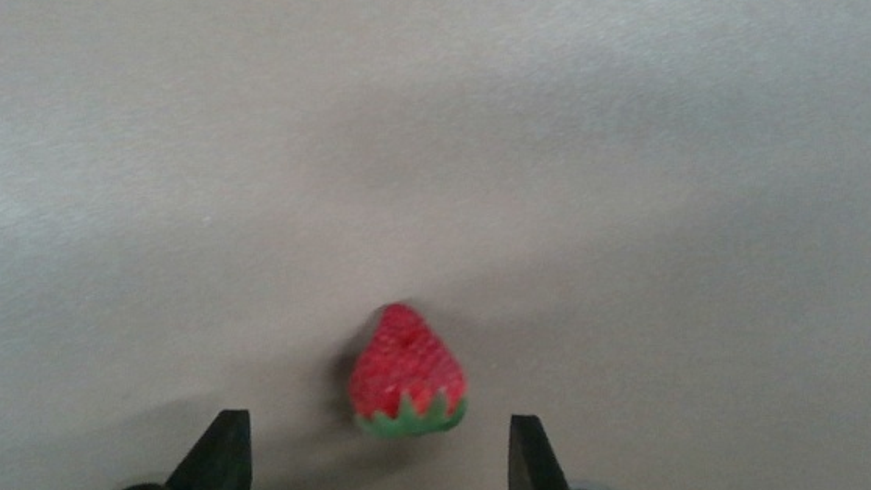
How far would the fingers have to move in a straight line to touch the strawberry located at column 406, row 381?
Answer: Close to 2.6 centimetres.
